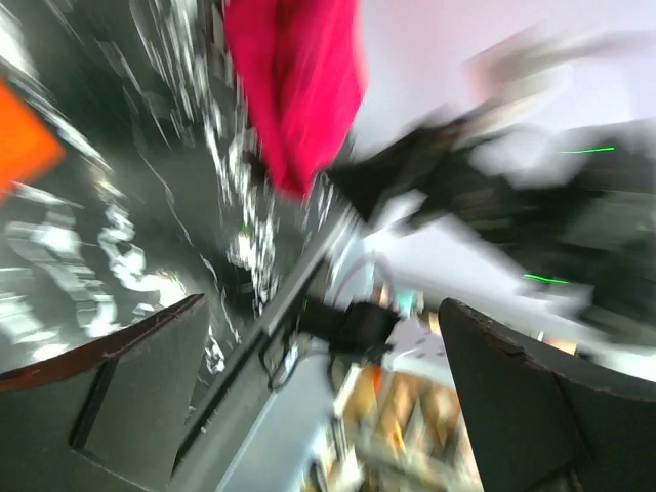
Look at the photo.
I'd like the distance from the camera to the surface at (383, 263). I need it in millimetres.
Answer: Estimated at 931 millimetres.
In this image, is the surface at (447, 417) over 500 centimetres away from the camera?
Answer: no
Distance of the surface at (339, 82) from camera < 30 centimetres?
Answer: no
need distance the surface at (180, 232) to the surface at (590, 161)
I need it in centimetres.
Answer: Approximately 30.2 centimetres.
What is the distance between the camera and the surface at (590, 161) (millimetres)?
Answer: Roughly 228 millimetres.
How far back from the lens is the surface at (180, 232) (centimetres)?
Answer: Maybe 34.1 centimetres.
